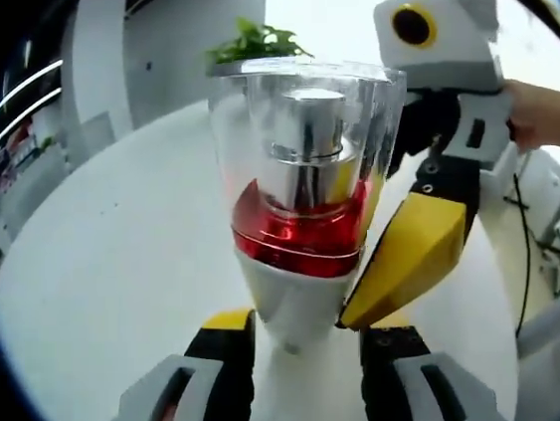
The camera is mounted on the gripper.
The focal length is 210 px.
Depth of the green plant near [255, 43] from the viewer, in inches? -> 21.7 in, roughly.
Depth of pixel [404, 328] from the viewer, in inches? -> 2.8 in, roughly.
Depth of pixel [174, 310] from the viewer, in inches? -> 6.3 in, roughly.
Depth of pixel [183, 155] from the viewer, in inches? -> 16.7 in, roughly.
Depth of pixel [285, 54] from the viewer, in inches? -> 23.1 in, roughly.
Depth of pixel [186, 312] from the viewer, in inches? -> 6.3 in, roughly.
